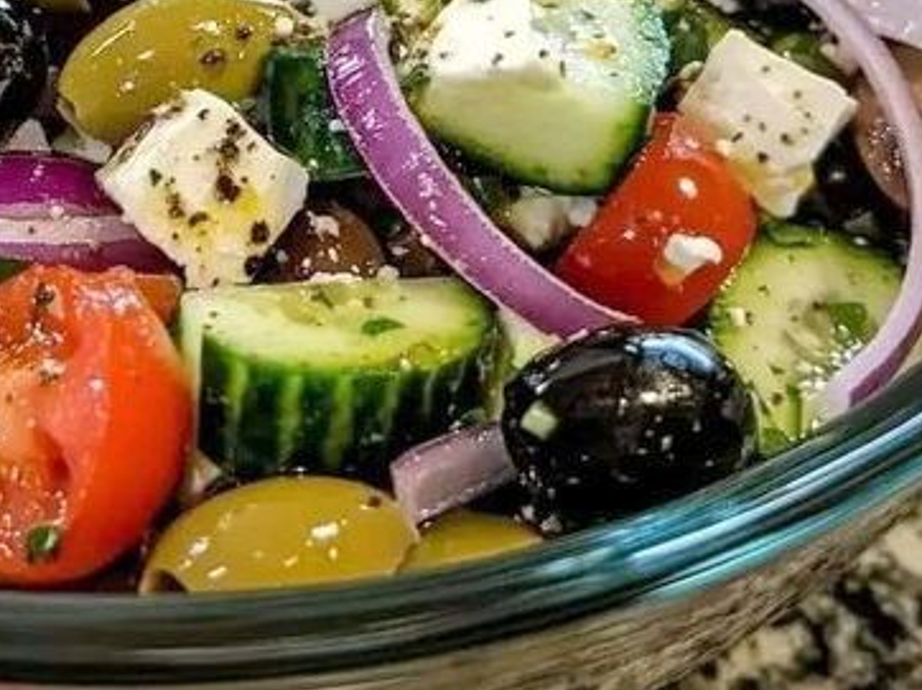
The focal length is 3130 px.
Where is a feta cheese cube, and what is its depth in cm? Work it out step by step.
Pixel: (205, 187)
Edges: (136, 133), (273, 240)
Size in pixels = sqrt((273 - 136)**2 + (240 - 133)**2) = 174 px
Actual size ~ 1.7 cm
Depth = focal length * actual size / size in pixels = 3130 * 1.7 / 174 = 30.6 cm
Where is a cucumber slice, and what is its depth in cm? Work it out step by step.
Pixel: (334, 370)
Edges: (199, 385), (497, 352)
Size in pixels = sqrt((497 - 199)**2 + (385 - 352)**2) = 300 px
Actual size ~ 2.8 cm
Depth = focal length * actual size / size in pixels = 3130 * 2.8 / 300 = 29.2 cm
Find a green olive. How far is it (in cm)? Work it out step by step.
Pixel: (281, 538)
Edges: (148, 556), (408, 523)
Size in pixels = sqrt((408 - 148)**2 + (556 - 523)**2) = 262 px
Actual size ~ 2.4 cm
Depth = focal length * actual size / size in pixels = 3130 * 2.4 / 262 = 28.7 cm
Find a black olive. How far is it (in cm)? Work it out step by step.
Pixel: (625, 423)
Edges: (510, 451), (747, 393)
Size in pixels = sqrt((747 - 510)**2 + (451 - 393)**2) = 244 px
Actual size ~ 2.2 cm
Depth = focal length * actual size / size in pixels = 3130 * 2.2 / 244 = 28.2 cm
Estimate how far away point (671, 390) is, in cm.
28.3
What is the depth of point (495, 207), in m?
0.310
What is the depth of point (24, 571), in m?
0.281
